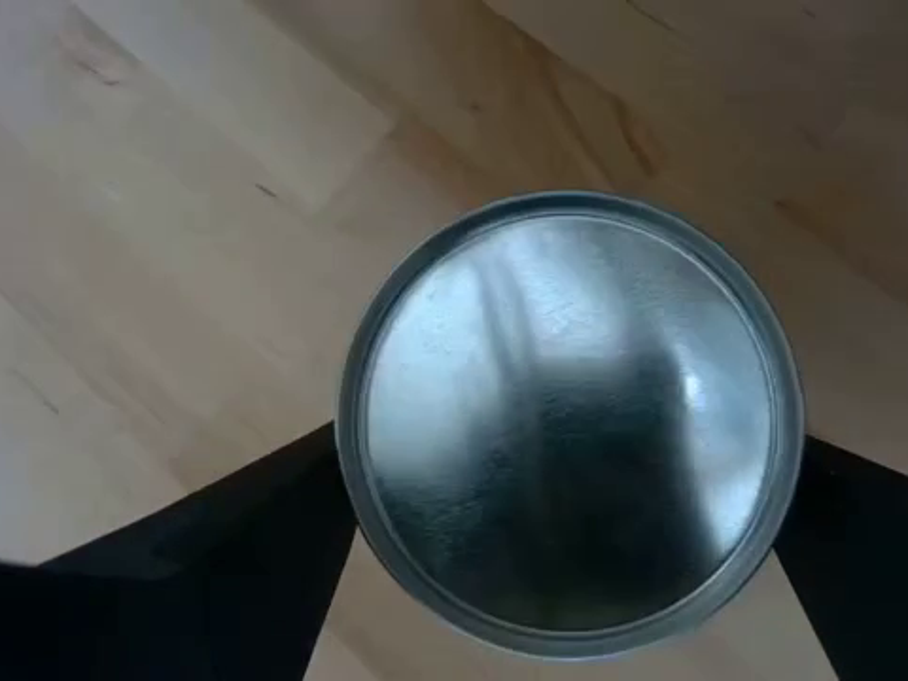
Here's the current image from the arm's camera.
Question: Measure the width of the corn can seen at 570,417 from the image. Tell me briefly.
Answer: In reality, the corn can seen at 570,417 is 6.3 cm wide.

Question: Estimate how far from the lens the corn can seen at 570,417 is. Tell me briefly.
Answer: The range from the camera to the corn can seen at 570,417 is 8.5 cm.

